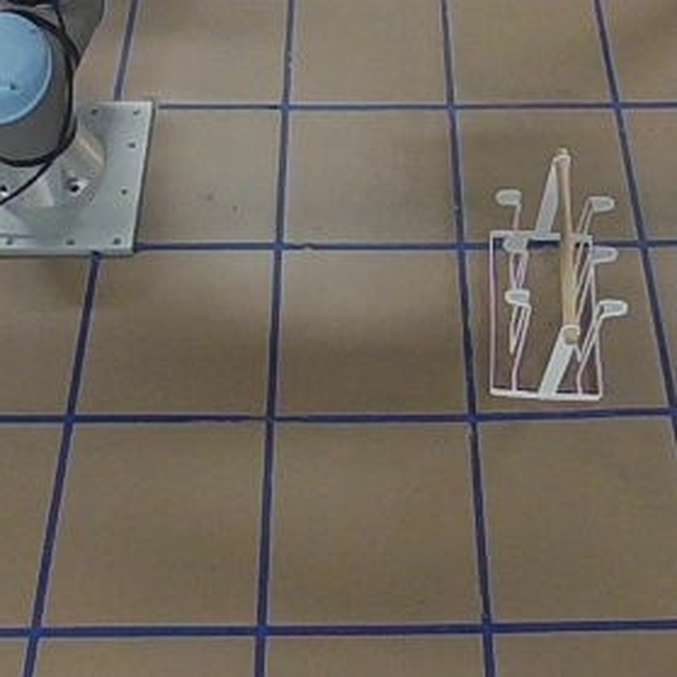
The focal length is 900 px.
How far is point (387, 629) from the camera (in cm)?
94.5
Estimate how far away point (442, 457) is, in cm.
103.8
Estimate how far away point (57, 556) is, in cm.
98.3
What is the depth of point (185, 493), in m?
1.019
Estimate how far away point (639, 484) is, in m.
1.022
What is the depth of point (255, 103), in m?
1.304
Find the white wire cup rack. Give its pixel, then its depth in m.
(542, 277), 1.146 m
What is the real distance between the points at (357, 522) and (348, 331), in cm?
24.2
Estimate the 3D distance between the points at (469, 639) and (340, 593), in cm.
14.3
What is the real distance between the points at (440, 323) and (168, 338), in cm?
34.0
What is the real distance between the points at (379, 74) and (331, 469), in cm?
61.0
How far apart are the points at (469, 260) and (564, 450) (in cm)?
27.5
